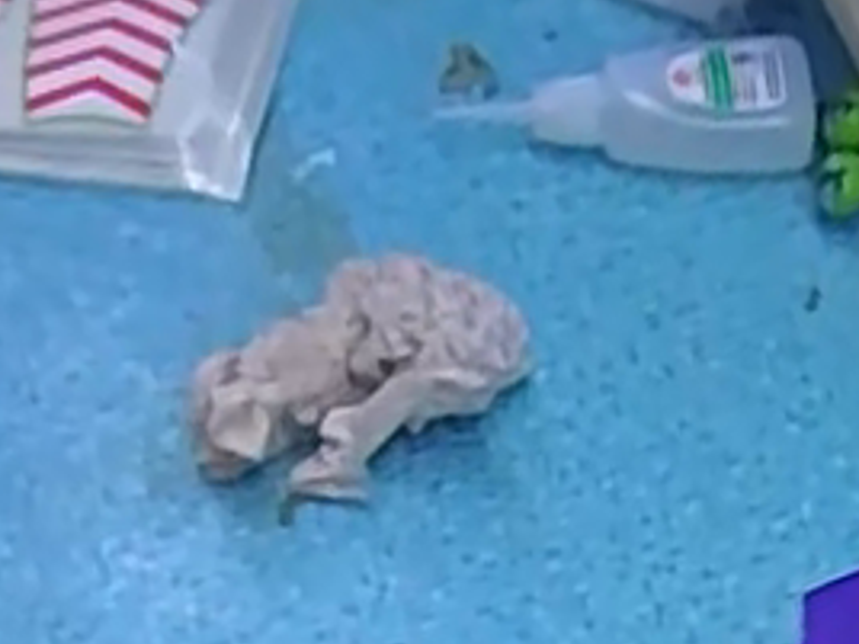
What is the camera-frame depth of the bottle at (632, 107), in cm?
46.1
